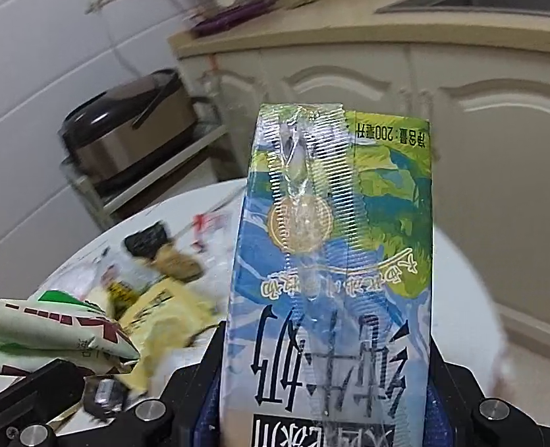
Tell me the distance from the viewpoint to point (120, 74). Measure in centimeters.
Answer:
117.3
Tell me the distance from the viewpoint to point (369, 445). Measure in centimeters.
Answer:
8.1
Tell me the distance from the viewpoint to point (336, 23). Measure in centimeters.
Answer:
73.7
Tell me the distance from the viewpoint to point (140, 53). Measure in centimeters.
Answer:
119.0
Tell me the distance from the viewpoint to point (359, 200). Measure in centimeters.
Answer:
9.6
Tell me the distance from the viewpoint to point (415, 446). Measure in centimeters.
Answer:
8.0
